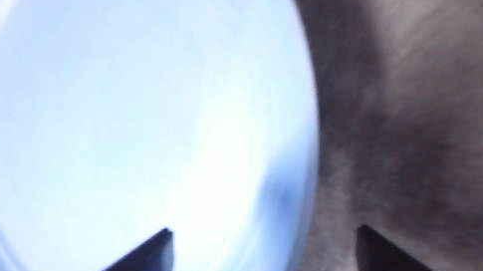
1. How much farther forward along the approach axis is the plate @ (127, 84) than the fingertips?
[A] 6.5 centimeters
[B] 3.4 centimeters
[A]
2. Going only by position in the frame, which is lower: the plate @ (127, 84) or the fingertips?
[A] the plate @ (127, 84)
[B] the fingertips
[B]
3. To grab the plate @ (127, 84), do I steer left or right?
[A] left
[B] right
[A]
